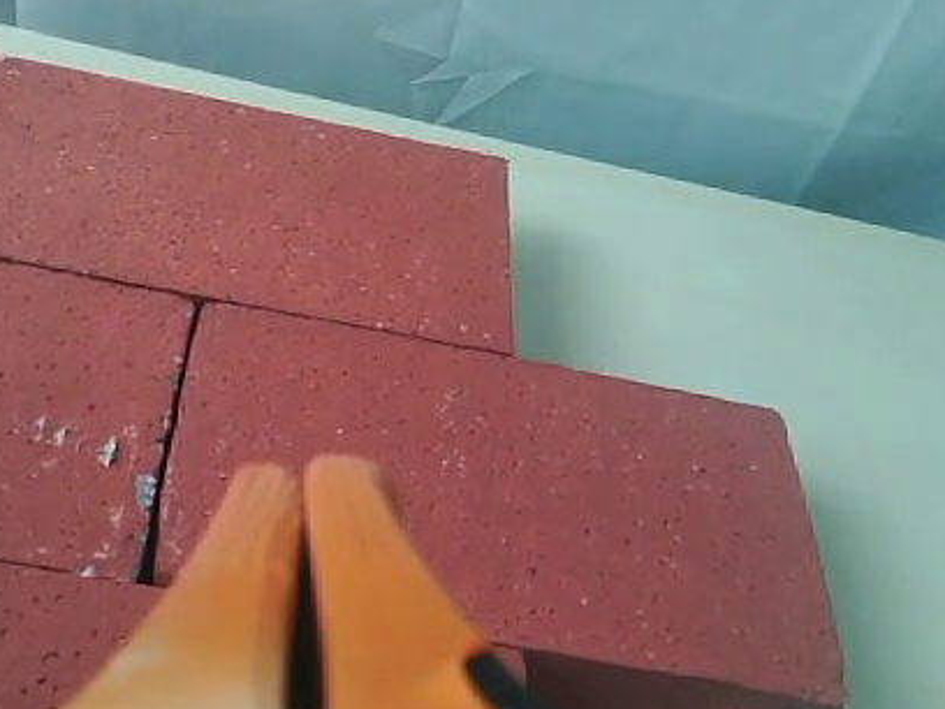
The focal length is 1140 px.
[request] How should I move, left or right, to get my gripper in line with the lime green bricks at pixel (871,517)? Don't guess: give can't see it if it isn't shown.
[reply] can't see it
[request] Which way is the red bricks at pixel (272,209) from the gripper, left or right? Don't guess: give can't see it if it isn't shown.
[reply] Left for the red bricks at pixel (272,209).
